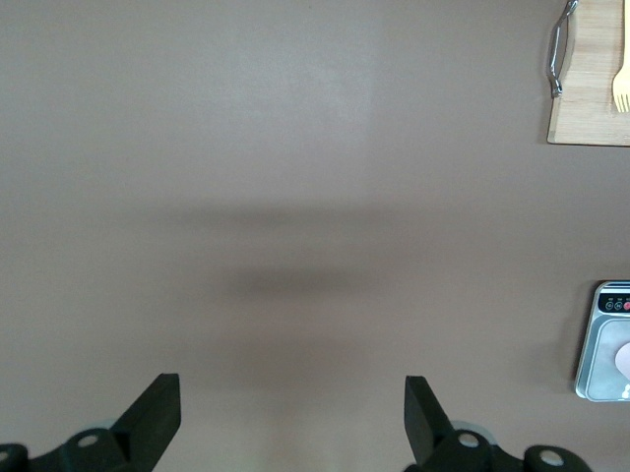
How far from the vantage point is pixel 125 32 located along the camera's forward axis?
0.45 metres

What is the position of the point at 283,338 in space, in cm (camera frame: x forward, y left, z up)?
(57.4, 5.1, -14.8)

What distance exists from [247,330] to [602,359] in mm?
548

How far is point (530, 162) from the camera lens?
525 millimetres

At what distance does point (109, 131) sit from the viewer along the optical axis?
0.48 metres

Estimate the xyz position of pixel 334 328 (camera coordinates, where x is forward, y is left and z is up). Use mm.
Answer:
(574, -24, -133)

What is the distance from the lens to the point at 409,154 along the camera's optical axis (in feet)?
1.68

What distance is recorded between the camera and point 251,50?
466mm

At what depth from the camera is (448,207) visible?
53.5 centimetres

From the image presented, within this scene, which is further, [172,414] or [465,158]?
[465,158]

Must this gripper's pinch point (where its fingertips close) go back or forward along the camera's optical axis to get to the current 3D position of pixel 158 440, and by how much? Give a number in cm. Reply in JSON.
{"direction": "back", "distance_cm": 3.3}

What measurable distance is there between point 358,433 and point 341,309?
228mm

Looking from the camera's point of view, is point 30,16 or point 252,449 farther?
point 252,449

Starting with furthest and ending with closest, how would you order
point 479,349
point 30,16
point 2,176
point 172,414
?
1. point 479,349
2. point 2,176
3. point 30,16
4. point 172,414

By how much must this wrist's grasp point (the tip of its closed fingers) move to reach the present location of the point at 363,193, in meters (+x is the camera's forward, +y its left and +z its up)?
(0.358, -0.073, 0.127)

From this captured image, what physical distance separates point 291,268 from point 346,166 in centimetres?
16.2

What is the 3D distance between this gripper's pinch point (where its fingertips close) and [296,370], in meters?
0.45

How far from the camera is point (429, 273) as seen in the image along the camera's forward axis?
1.838ft

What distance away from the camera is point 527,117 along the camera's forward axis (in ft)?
1.67

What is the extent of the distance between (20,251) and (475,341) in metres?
0.67

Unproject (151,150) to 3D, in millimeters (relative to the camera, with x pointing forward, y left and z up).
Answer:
(490, 215, 115)

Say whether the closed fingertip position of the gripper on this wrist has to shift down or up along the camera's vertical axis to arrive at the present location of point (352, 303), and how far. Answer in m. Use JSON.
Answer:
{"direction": "down", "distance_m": 0.031}

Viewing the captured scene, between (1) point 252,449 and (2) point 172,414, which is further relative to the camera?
(1) point 252,449

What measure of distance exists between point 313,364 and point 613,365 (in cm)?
46.7

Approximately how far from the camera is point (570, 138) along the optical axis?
0.52 m

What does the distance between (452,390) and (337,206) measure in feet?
1.18

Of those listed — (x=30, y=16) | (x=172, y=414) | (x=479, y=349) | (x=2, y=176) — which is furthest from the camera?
(x=479, y=349)
